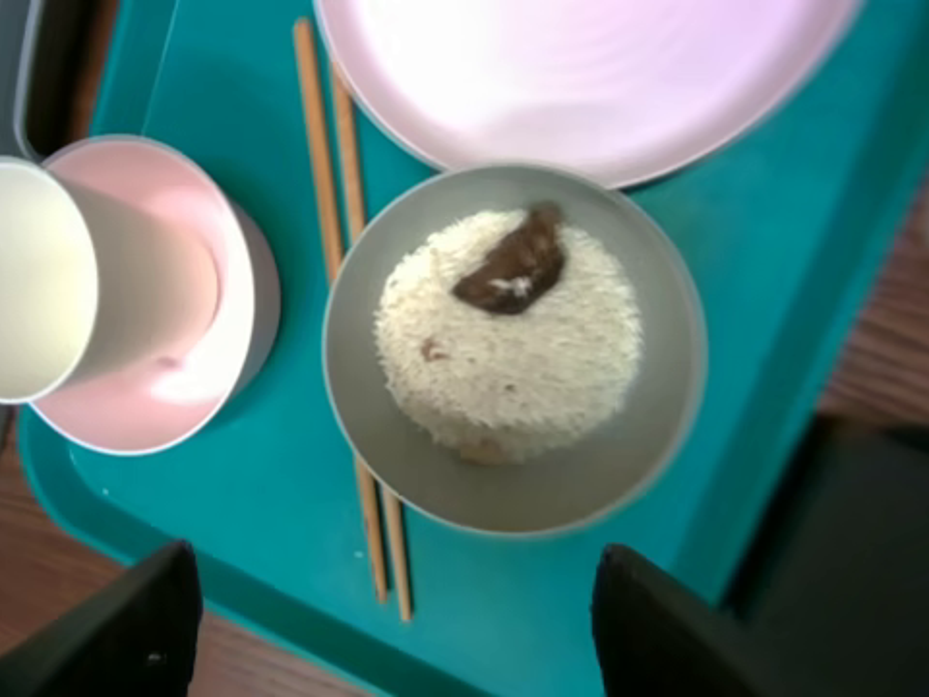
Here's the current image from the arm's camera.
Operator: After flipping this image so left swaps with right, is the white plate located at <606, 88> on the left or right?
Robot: Left
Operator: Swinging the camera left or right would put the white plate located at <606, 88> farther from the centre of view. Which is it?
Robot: Left
